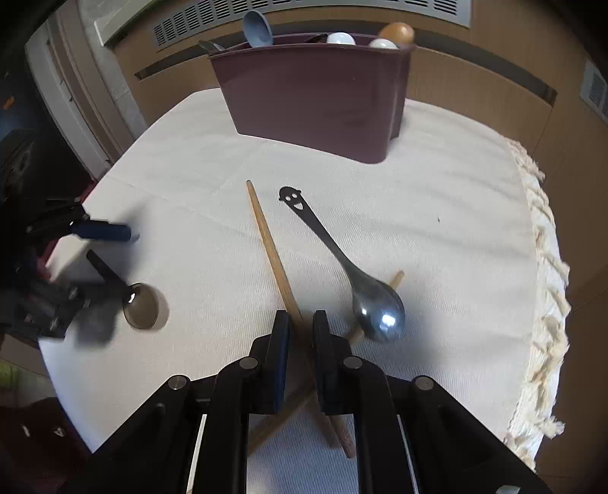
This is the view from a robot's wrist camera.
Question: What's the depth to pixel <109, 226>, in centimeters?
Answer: ~15.2 cm

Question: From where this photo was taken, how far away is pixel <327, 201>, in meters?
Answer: ~0.171 m

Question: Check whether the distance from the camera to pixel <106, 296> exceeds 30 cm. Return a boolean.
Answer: false

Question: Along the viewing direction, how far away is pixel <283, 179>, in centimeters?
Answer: ~18.9 cm

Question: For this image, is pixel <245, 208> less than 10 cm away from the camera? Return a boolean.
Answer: false

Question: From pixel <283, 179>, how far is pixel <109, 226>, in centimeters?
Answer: ~16.2 cm

